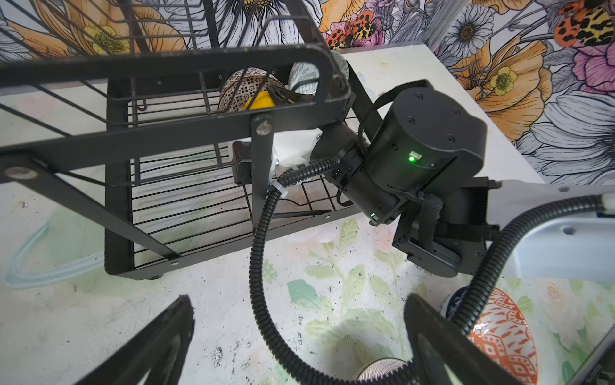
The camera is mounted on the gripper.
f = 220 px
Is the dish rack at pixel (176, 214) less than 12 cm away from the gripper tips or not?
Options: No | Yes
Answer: No
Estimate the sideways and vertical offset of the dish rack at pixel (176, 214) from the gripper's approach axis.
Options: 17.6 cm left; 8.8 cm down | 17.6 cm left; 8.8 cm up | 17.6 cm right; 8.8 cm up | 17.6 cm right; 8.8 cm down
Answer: 17.6 cm left; 8.8 cm down
